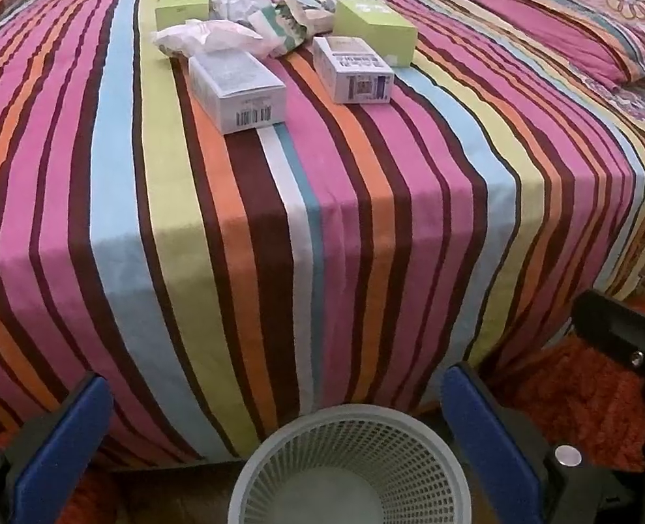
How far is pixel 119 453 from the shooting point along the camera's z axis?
0.334 meters

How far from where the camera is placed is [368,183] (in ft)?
0.823

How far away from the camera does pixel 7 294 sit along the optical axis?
0.188 metres

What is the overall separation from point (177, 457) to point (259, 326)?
0.726 ft

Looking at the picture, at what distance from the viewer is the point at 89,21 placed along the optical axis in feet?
1.398

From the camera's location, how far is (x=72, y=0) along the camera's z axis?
1.707 feet

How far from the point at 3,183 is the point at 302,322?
0.240m

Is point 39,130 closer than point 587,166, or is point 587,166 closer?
point 39,130

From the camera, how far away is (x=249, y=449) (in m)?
0.405

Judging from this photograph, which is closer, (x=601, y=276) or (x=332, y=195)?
(x=332, y=195)

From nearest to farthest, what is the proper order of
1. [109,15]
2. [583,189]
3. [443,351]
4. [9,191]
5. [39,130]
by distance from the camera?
[9,191] → [39,130] → [583,189] → [443,351] → [109,15]

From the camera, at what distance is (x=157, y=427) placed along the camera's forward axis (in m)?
0.308

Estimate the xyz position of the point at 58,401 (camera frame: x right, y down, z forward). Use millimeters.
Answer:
(-204, 111, 251)

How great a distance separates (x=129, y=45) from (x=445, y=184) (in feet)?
1.180

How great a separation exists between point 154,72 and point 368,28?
200mm

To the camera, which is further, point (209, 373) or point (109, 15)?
point (109, 15)

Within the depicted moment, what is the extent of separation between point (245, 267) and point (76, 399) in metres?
0.149

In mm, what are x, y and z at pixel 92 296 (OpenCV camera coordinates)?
(-135, 20, 208)

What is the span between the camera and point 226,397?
1.020 feet

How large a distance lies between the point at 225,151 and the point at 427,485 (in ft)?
1.359

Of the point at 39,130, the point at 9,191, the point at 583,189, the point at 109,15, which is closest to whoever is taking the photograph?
the point at 9,191

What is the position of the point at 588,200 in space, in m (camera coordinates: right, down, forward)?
(0.255, -0.058, 0.318)

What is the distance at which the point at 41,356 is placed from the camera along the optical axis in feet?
0.720
